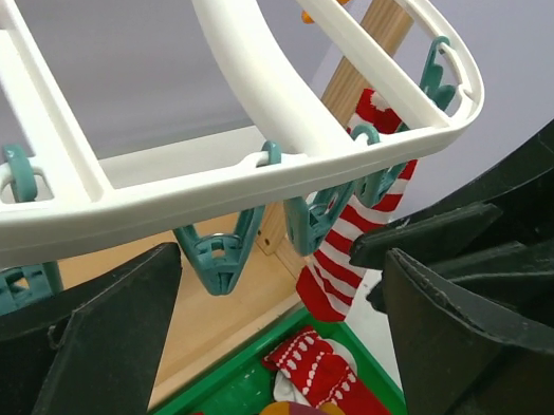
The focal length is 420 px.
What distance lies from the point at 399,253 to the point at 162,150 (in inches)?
25.28

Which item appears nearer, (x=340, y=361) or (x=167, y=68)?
(x=340, y=361)

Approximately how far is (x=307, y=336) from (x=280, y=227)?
183 mm

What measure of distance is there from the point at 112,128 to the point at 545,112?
0.697 metres

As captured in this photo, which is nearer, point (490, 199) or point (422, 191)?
point (490, 199)

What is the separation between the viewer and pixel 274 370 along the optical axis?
528 mm

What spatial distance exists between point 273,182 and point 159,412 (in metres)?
0.359

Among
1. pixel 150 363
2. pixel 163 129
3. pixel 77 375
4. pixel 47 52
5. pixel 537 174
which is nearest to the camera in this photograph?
pixel 77 375

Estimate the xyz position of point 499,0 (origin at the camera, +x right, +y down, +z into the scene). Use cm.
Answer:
(36.2, -33.7, 65.4)

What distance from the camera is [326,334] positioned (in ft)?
1.881

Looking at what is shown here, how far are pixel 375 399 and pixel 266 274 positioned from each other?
232 millimetres

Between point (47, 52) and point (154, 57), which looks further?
point (154, 57)

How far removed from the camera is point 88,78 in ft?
1.885

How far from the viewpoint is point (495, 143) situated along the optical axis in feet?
2.369

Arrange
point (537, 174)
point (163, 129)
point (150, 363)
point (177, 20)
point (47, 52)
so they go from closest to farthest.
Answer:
point (150, 363) → point (537, 174) → point (47, 52) → point (177, 20) → point (163, 129)

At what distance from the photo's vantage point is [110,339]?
9.7 cm

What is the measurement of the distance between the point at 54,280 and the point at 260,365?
18.01 inches

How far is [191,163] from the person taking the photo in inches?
28.77

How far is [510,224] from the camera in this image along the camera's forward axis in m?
0.197

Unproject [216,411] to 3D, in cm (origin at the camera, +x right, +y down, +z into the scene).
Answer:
(-7.0, 23.4, 47.9)

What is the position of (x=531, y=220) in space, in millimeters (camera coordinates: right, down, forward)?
(122, 6, 193)

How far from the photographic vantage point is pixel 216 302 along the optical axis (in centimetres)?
57.1

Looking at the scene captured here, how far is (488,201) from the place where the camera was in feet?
0.615
